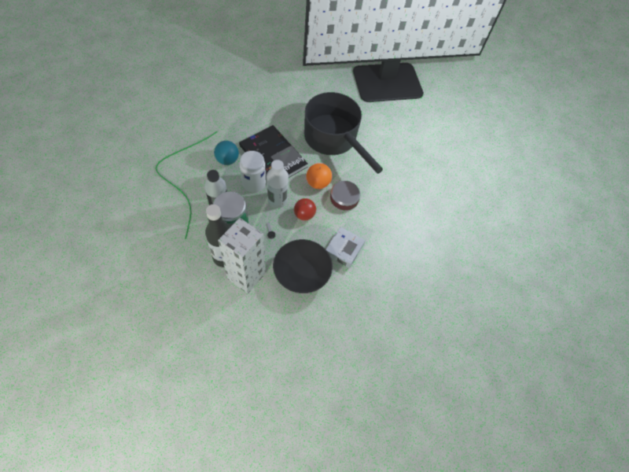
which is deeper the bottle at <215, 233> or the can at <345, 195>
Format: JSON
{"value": "can"}
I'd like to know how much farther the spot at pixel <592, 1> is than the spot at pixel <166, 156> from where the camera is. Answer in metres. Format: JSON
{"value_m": 0.54}
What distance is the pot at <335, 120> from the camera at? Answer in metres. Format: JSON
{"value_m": 1.42}
